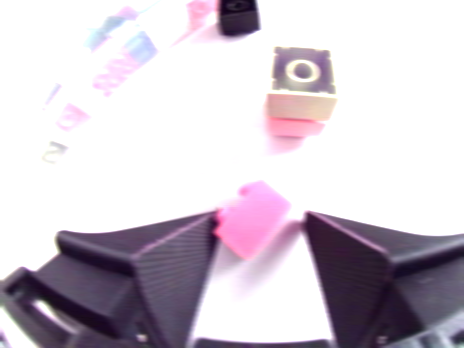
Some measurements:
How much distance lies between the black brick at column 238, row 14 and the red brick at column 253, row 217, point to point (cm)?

13.4

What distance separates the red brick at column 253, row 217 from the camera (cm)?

9.3

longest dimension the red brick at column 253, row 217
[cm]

3.3

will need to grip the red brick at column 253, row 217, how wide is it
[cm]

2.1

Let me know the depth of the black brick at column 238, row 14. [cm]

13.2

